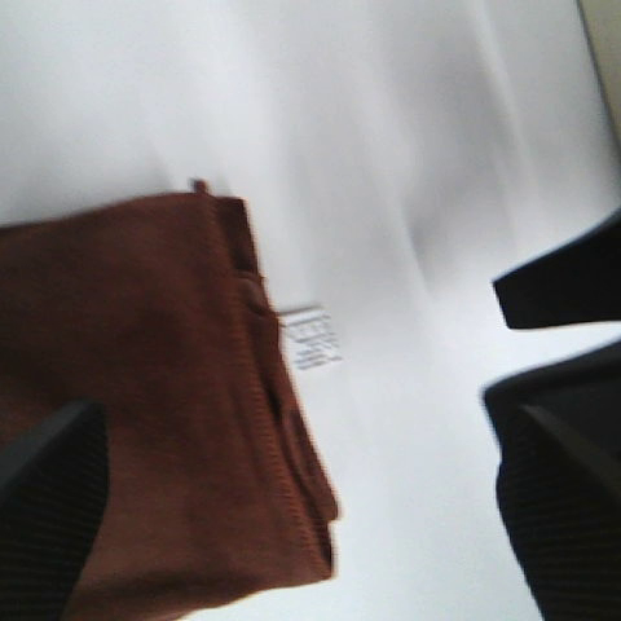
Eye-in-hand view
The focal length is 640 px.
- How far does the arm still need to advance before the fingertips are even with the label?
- 14.5 centimeters.
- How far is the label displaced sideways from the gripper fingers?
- 0.2 centimeters right.
